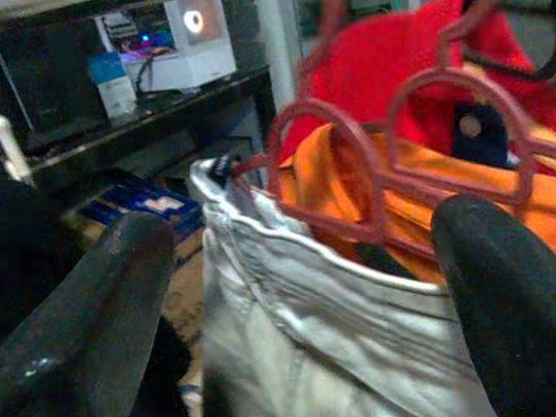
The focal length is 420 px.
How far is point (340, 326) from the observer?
16.2 centimetres

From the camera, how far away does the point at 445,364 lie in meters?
0.125

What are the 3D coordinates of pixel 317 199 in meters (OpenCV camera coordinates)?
(0.018, -0.004, 0.194)

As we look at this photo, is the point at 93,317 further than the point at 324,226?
No

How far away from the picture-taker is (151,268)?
0.287ft

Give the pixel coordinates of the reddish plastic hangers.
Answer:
[355, 175]

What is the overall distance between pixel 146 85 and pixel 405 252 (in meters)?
1.149

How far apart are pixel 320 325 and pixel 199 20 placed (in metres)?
1.065

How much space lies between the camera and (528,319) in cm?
6.6

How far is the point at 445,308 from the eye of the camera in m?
0.113

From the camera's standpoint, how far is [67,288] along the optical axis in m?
0.069

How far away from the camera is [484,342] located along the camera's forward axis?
79mm

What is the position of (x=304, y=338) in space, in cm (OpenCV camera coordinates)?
(1.1, 5.4, 17.7)

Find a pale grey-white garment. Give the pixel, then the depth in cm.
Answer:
[325,331], 17.0 cm

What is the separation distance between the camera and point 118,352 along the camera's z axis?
0.072 m

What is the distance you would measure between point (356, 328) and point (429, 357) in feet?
0.099

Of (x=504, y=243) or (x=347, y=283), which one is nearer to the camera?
(x=504, y=243)

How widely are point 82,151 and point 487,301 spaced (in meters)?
0.925

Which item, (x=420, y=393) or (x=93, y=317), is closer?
(x=93, y=317)
